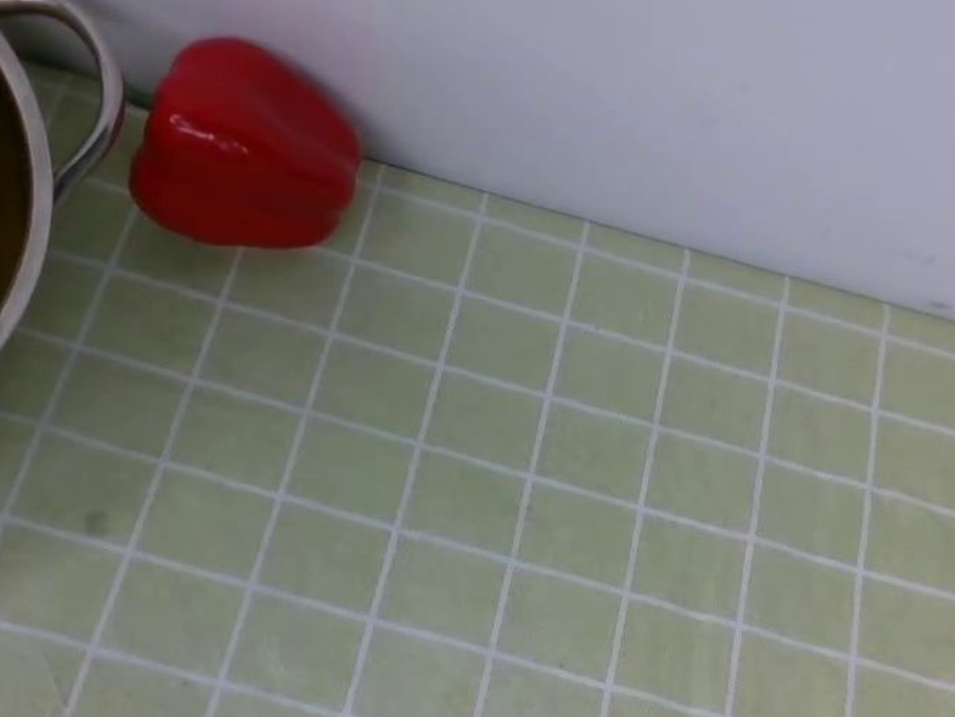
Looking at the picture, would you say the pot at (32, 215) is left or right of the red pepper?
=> Left
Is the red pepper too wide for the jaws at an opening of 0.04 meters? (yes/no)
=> Yes
